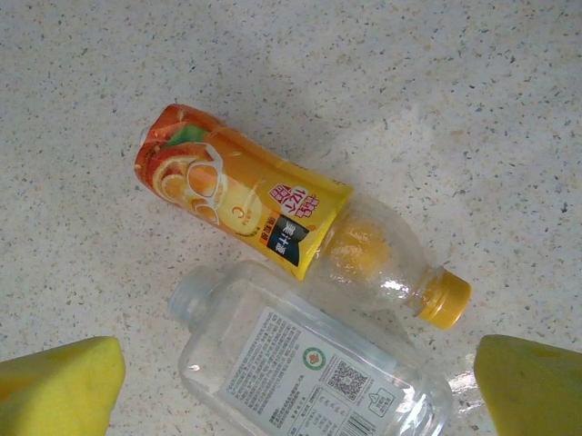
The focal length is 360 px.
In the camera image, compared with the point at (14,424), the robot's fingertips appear higher.
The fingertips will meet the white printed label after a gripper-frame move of 0.1 cm left, 9.1 cm down and 6.5 cm forward.
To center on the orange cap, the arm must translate right.
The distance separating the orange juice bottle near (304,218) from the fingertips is 9.8 cm.
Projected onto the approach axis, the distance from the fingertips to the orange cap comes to 8.0 cm.
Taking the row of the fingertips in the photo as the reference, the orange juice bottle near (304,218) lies above it.
